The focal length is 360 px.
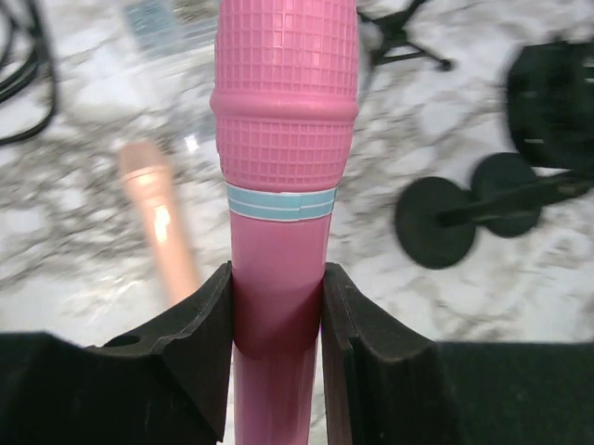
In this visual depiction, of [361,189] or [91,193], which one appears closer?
[91,193]

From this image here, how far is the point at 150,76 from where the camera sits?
0.379 meters

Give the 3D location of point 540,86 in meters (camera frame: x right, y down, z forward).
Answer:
(0.146, -0.085, 0.218)

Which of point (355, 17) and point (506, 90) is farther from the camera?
point (506, 90)

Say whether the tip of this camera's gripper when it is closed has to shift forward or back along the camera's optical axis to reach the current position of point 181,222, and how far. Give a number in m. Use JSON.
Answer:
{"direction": "forward", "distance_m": 0.191}

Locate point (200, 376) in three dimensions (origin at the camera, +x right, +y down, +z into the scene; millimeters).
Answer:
(-22, 33, 79)

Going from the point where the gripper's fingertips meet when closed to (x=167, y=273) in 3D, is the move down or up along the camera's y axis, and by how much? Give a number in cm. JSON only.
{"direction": "down", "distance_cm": 2.3}

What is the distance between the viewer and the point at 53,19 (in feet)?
1.197

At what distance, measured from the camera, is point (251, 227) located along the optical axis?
0.110 metres

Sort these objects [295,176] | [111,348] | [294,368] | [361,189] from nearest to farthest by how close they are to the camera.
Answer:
[111,348] → [295,176] → [294,368] → [361,189]

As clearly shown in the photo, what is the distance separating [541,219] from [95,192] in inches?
20.77

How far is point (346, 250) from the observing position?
15.78 inches

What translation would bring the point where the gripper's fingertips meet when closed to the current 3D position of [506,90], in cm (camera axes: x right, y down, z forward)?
(14.3, -10.9, 8.9)

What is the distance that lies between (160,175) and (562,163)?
311mm

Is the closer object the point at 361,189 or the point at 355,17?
the point at 355,17

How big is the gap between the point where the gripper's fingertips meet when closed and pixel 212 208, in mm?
243

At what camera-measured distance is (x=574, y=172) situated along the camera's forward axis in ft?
0.825

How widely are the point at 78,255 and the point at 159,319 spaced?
305 millimetres

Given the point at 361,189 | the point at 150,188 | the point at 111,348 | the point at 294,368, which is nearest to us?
the point at 111,348

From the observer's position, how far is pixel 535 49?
0.224 metres

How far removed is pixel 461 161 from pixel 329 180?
40.2cm

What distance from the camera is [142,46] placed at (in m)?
0.380

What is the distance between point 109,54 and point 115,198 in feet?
0.504

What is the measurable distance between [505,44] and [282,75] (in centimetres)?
54.6

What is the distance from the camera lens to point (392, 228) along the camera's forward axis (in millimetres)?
417

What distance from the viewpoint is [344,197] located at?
16.13 inches

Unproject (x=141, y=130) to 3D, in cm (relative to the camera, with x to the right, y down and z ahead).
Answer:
(-16.1, -9.9, 36.9)
